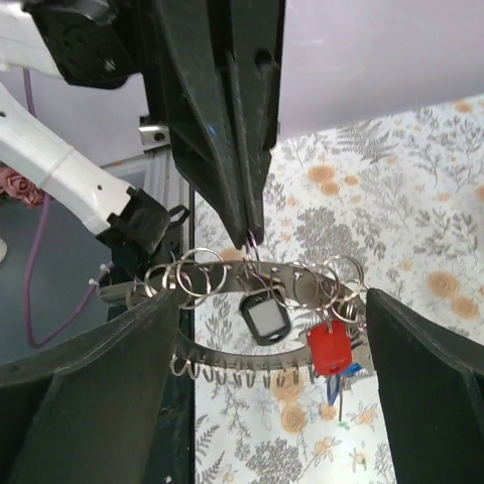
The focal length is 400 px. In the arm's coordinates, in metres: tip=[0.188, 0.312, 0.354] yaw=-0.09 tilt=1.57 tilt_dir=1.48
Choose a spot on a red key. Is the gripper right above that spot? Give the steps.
Red key: pixel (329, 347)
Going straight down, the gripper lands at: (332, 475)
Gap right in the picture ≈ 0.017 m
Gap up in the picture ≈ 0.008 m
Picture right, in the arm's axes = (cos(yaw), sin(yaw)) = (cos(-0.09), sin(-0.09)) = (0.996, -0.090)
Picture up, in the arm's axes = (-sin(yaw), cos(yaw)) = (0.090, 0.996)
Move = gap right × picture right + gap up × picture up = 0.017 × (0.996, -0.090) + 0.008 × (0.090, 0.996) = (0.018, 0.006) m
New position = tip + move = (0.188, 0.312) + (0.018, 0.006) = (0.206, 0.318) m
Distance to move = √(0.018² + 0.006²) = 0.019 m
Lined up (within 0.02 m)? 0.019 < 0.02, so yes
